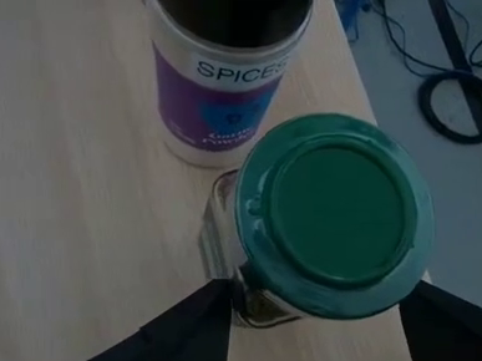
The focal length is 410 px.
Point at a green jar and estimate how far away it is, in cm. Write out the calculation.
Location: (318, 230)
Opposite edges: (306, 116), (324, 317)
Size in the image = √((324 - 306)² + (317 - 116)²) = 202 px
Real size ≈ 4.2 cm
Distance from the camera = focal length · real size / size in the image = 410 · 4.2 / 202 = 8.5 cm
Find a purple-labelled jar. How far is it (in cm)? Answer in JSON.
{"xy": [227, 41], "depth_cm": 10.8}
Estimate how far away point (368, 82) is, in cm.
137.8
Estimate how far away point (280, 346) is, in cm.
18.4
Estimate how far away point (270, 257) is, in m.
0.08
